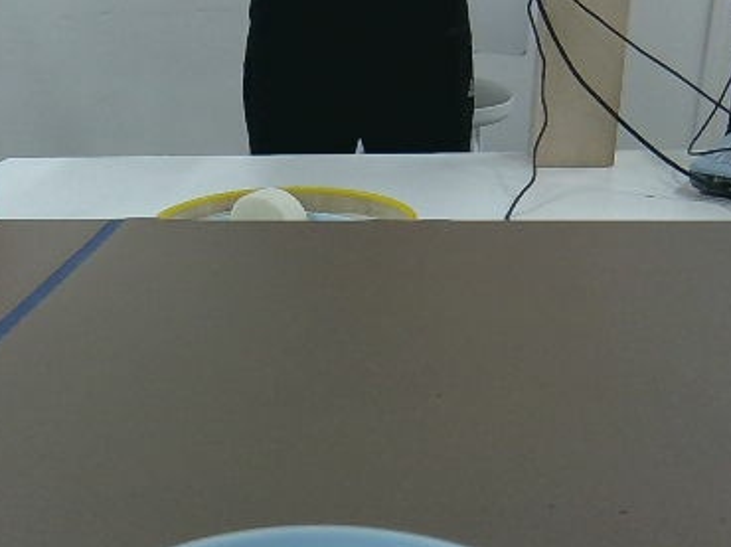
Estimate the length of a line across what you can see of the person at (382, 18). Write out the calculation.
Physical size ≈ 36.3 cm
Endpoints: (249, 20), (468, 18)
Size in the image = √((468 − 249)² + (20 − 18)²) = 219 px
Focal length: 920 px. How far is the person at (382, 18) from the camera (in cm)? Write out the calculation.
Depth = focal length × physical size / size in the image = 920 × 36.3 / 219 = 152.5 cm
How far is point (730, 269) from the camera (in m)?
0.475
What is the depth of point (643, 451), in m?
0.317
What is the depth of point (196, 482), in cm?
31.3
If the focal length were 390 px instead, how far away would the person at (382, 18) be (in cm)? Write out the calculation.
Depth = focal length × physical size / size in the image = 390 × 36.3 / 219 = 64.6 cm
